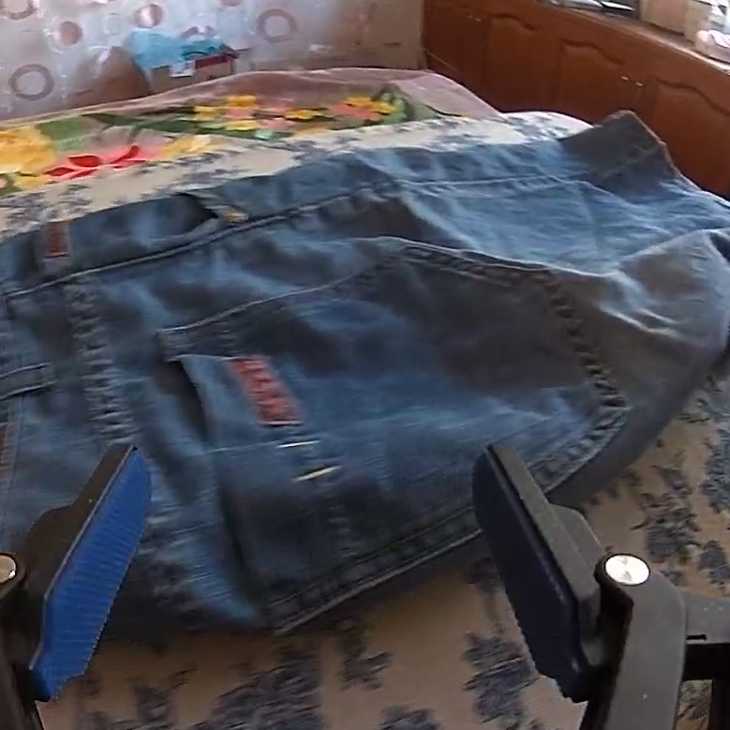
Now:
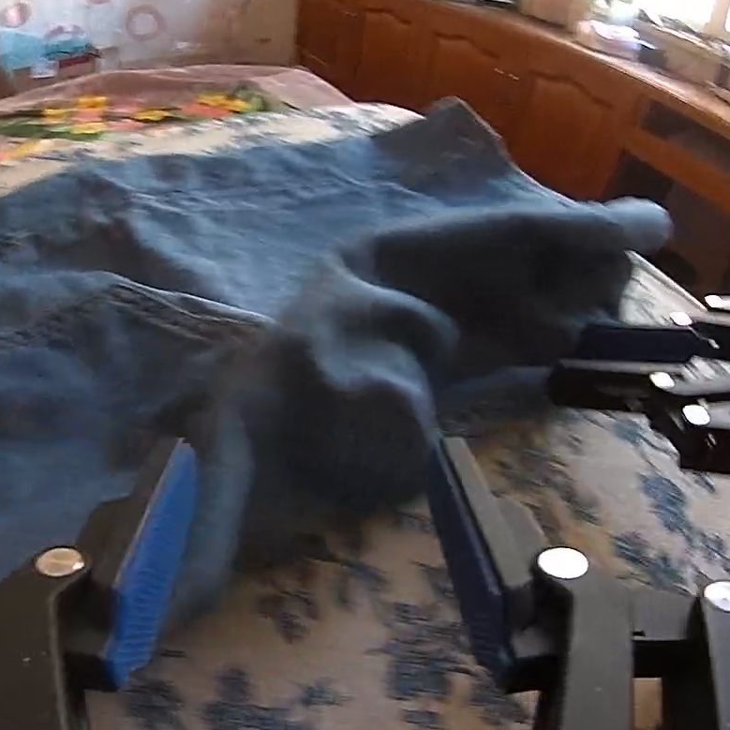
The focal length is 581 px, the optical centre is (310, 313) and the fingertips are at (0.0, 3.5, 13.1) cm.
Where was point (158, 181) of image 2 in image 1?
[410, 170]
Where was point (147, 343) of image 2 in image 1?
[449, 295]
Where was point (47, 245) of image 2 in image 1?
[331, 218]
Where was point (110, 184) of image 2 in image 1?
[375, 169]
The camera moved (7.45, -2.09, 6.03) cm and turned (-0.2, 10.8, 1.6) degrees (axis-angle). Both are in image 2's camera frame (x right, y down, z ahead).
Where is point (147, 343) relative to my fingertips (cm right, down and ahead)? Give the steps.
Same point in image 1: (449, 295)
Lens distortion: small
Corrected for the turn = (449, 295) rotated by (0.2, -10.8, -1.6) degrees = (336, 291)
Shift in x = 336 - 147 = 189 px
Pixels from centre = 336 - 310 = 26 px
Depth = (focal length * move right - pixels from centre * move ahead) / shift = (581 * 7.45 - 26 * 6.03) / 189 = (4328.45 - 156.78) / 189 = 4171.67 / 189 = 22.1 cm
Right of the camera ≈ -6.4 cm
Down from the camera ≈ 1.2 cm
Offset = (right, down, depth) - fingertips = (-6.4, 1.2, 22.1) - (0.0, 3.5, 13.1) = (-6.4, -2.3, 9.0) cm
Between the fingers? no
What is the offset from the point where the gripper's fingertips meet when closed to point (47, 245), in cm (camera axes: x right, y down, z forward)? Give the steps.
Same point in image 1: (331, 218)
Lens distortion: too large to triangulate
Depth ≈ 25.0 cm
Right of the camera ≈ -12.3 cm
Down from the camera ≈ -3.2 cm
Offset = (right, down, depth) - fingertips = (-12.3, -3.2, 25.0) - (0.0, 3.5, 13.1) = (-12.3, -6.7, 11.9) cm
Between the fingers? no
